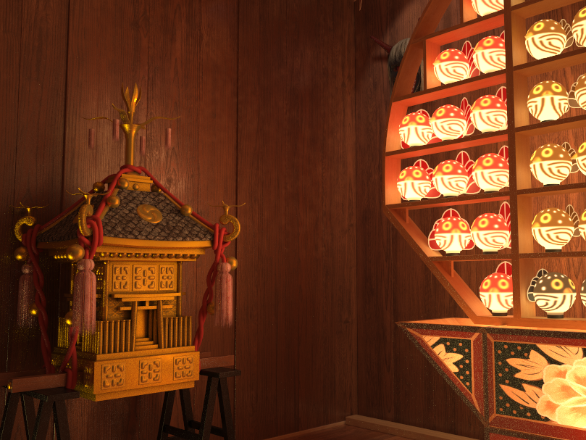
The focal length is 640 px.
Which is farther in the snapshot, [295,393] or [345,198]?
[345,198]

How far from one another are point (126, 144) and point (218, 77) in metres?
0.81

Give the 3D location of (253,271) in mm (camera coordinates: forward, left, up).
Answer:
(3136, 189, -248)

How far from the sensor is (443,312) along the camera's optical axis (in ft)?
10.2

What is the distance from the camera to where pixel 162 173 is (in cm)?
288

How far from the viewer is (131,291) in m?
2.27

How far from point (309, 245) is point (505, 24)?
1.59 metres

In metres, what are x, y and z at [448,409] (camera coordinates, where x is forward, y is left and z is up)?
(3.07, -0.75, -0.93)

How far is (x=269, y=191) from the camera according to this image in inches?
128

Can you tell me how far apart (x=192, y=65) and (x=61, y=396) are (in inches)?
63.3

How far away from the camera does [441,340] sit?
221cm

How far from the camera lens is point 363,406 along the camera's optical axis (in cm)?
351

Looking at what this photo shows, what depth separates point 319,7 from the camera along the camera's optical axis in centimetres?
355

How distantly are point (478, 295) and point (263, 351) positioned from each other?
107cm

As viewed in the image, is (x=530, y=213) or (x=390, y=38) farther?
(x=390, y=38)

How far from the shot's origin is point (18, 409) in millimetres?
2446

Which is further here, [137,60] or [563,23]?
[137,60]

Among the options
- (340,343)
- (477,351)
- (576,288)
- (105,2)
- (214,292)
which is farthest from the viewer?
(340,343)

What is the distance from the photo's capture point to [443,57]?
2.42 meters

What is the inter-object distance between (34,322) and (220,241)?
0.72 metres

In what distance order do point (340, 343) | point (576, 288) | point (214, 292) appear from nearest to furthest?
point (576, 288) < point (214, 292) < point (340, 343)

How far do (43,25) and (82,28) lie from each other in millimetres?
145

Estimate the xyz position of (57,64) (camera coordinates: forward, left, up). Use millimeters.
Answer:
(2620, 916, 611)
